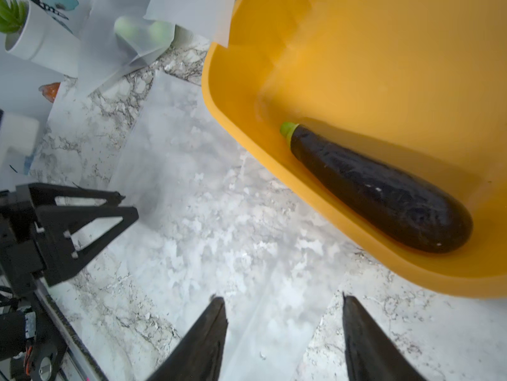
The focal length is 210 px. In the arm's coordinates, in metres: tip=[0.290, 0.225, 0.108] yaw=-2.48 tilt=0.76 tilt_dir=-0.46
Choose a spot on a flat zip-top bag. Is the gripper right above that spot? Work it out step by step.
Flat zip-top bag: at (186, 165)
Spot straight below the gripper: (324, 275)
Error right in the picture ≈ -0.170 m
Error up in the picture ≈ 0.113 m
Picture right, in the arm's axes = (cos(yaw), sin(yaw)) = (cos(-2.48), sin(-2.48)) = (-0.789, -0.614)
Picture up, in the arm's axes = (-sin(yaw), cos(yaw)) = (0.614, -0.789)
Move = error right × picture right + error up × picture up = -0.170 × (-0.789, -0.614) + 0.113 × (0.614, -0.789) = (0.204, 0.015) m
Goal = tip + move = (0.290, 0.225) + (0.204, 0.015) = (0.494, 0.240) m
Distance to move = √(0.204² + 0.015²) = 0.205 m
Lined up (within 0.02 m)? 0.205 ≥ 0.02, so no
